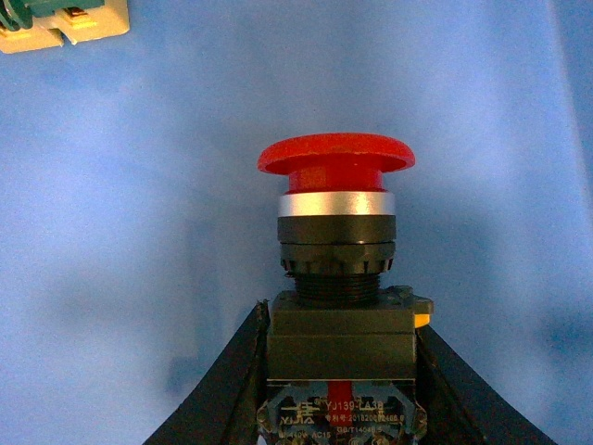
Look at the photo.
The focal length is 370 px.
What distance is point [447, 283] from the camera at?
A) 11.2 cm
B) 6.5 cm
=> A
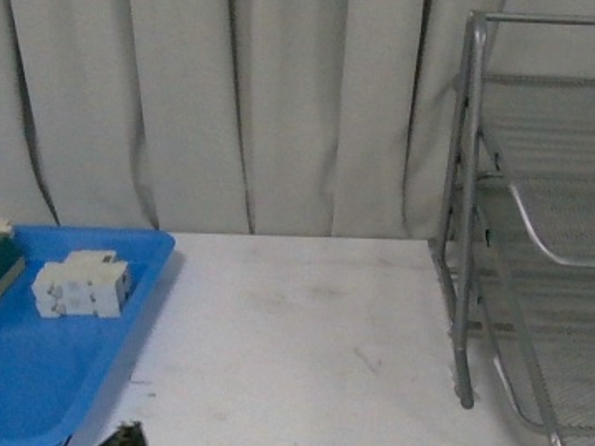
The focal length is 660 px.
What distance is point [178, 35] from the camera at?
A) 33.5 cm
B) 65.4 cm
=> B
